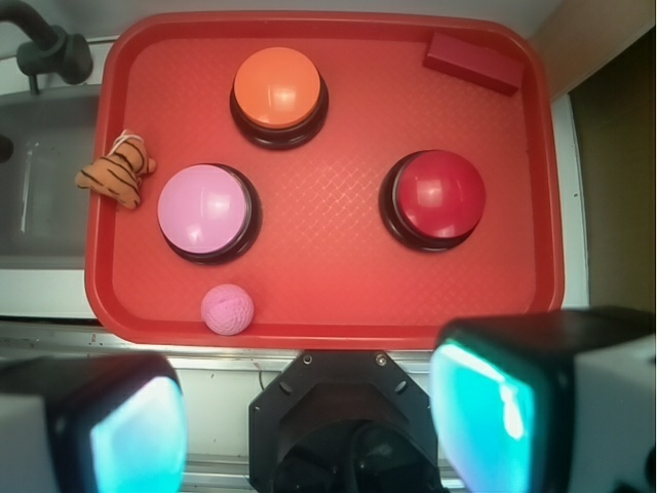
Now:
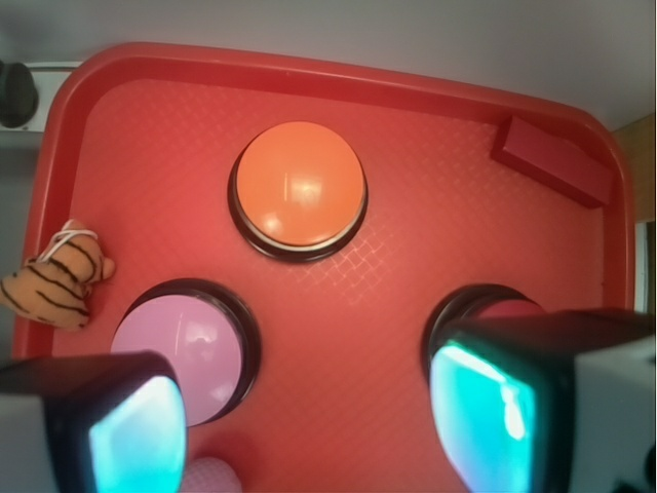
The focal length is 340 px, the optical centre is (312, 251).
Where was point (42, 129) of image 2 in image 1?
[99, 80]
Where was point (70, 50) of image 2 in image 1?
[113, 27]
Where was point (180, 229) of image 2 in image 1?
[199, 135]
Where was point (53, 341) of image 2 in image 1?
[115, 219]
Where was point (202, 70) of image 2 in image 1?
[207, 27]
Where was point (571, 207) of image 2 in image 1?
[493, 96]
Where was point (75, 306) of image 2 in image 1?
[132, 184]
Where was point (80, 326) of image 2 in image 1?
[135, 203]
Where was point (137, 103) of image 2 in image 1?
[163, 56]
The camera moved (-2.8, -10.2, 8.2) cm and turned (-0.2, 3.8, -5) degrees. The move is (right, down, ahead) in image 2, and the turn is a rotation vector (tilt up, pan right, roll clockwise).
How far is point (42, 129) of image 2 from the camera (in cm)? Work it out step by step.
Match in image 1: (99, 80)
Lens distortion: too large to triangulate
Depth ≈ 21.9 cm
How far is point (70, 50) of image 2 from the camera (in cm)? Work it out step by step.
Match in image 1: (113, 27)
Lens distortion: too large to triangulate
Depth ≈ 21.7 cm
